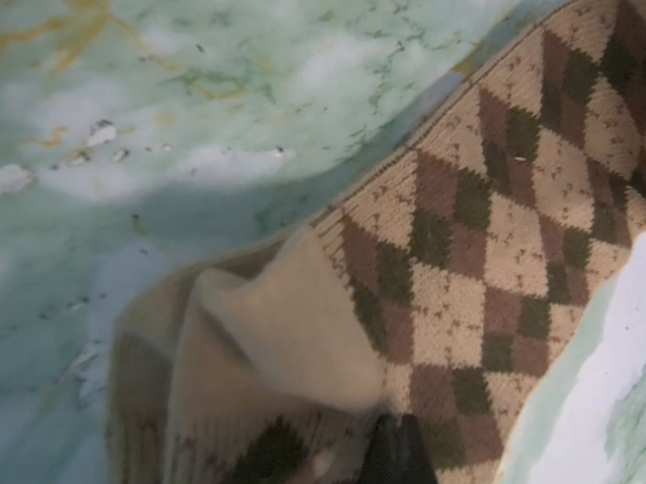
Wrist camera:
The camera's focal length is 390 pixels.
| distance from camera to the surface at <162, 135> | 3.2 inches |
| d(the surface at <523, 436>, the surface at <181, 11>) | 5.9 inches |
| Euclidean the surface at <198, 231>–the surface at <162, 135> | 0.7 inches |
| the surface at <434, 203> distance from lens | 3.8 inches |
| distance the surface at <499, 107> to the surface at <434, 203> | 1.3 inches |
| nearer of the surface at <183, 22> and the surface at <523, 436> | the surface at <183, 22> |
